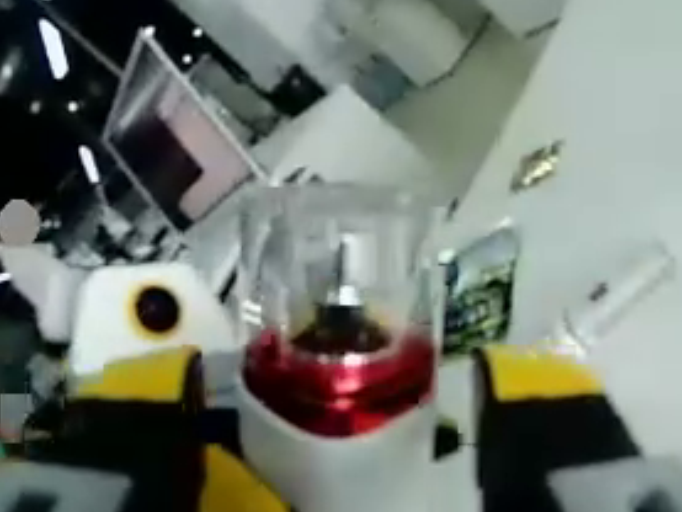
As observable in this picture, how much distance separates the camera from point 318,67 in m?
4.339

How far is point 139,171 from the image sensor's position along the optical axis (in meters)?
0.791

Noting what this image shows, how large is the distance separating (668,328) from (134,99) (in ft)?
2.200

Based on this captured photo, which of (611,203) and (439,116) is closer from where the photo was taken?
(611,203)

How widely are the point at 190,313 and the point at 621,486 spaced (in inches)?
7.43

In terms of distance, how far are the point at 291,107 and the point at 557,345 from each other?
4.908 metres

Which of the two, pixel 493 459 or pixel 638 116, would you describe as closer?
pixel 493 459

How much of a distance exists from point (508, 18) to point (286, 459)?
3154 mm

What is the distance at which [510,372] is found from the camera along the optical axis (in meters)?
0.101

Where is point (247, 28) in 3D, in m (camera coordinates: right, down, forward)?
(-0.875, -2.063, 4.340)

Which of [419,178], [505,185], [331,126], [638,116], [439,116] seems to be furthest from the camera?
[439,116]

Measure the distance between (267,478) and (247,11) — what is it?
15.169ft

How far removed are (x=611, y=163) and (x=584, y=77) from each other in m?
0.191

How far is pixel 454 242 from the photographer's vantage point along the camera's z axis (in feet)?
1.895

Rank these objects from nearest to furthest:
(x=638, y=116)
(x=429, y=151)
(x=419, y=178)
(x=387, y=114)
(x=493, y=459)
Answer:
(x=493, y=459), (x=638, y=116), (x=419, y=178), (x=429, y=151), (x=387, y=114)

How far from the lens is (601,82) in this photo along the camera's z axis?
1.663 feet

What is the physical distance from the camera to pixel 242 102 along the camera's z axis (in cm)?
550.0

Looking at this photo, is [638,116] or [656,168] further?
[638,116]

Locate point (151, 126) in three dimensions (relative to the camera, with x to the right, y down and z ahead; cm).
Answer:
(-26.6, -17.1, 67.0)

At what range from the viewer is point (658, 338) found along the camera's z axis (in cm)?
27.9

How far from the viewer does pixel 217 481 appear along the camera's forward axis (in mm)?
101

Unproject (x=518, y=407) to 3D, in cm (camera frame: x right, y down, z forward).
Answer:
(3.2, 3.0, 9.0)

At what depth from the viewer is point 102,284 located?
205 mm
